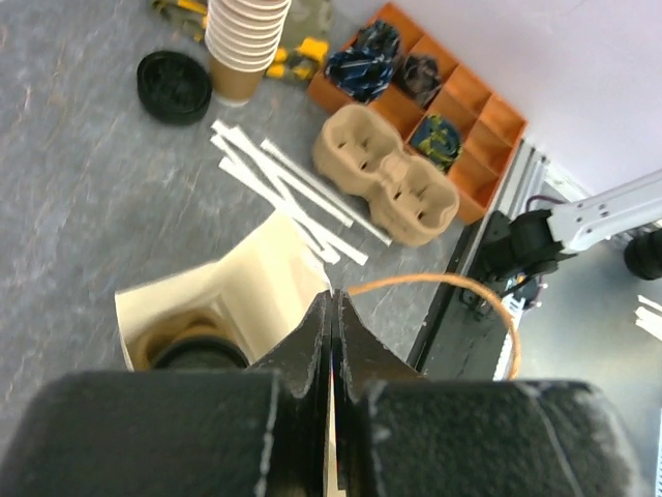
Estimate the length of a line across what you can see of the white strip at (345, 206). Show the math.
Actual span ~ 24.0 cm
Opposite edges: (263, 142), (391, 242)
Apparent span = sqrt((391 - 263)**2 + (242 - 142)**2) = 162 px
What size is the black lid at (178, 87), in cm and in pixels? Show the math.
Actual span ~ 8.9 cm
Opposite edges: (138, 87), (211, 87)
Apparent span = 211 - 138 = 73 px
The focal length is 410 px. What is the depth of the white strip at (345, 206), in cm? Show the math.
Depth = focal length * actual span / apparent span = 410 * 24.0 / 162 = 60.7 cm
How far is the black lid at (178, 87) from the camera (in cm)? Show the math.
Depth = focal length * actual span / apparent span = 410 * 8.9 / 73 = 50.0 cm
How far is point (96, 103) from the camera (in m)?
0.515
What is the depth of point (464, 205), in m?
0.657
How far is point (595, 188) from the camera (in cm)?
83.5
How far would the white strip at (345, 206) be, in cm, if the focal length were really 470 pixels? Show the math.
Depth = focal length * actual span / apparent span = 470 * 24.0 / 162 = 69.6 cm
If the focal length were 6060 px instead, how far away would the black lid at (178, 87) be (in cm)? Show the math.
Depth = focal length * actual span / apparent span = 6060 * 8.9 / 73 = 738.8 cm
